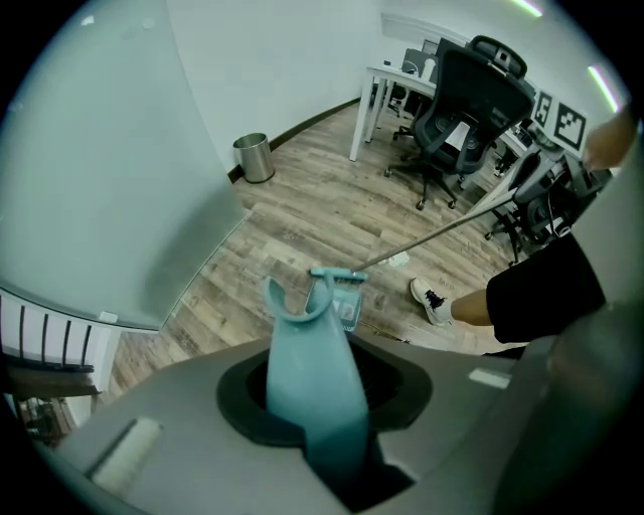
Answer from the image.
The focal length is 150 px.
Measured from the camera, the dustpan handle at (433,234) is 11.8in away.
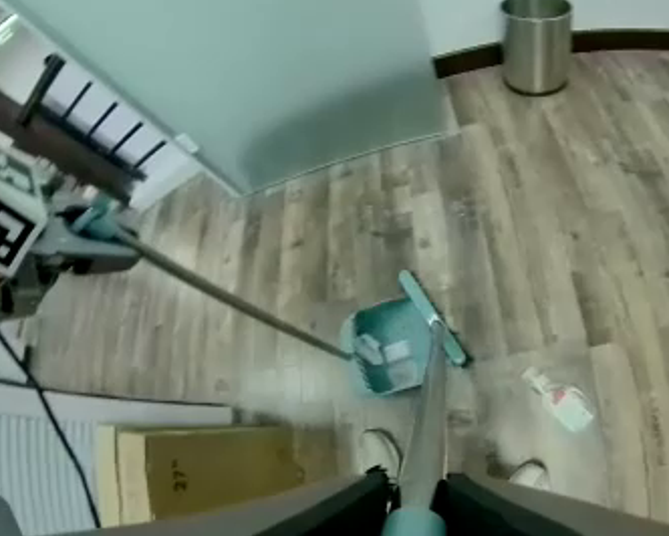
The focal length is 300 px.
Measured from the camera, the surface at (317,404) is 32.2in away.
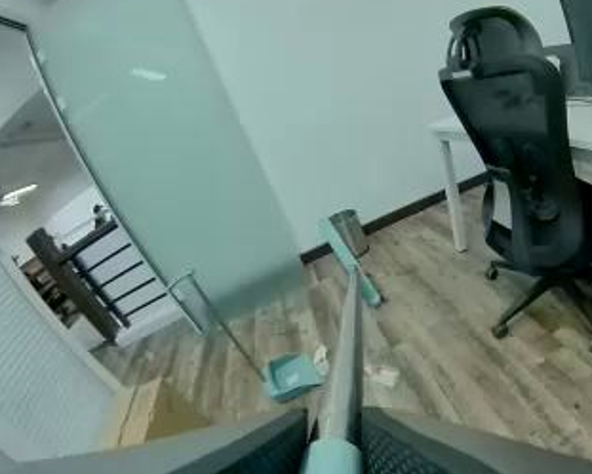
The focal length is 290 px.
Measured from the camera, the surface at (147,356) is 79.5in away.
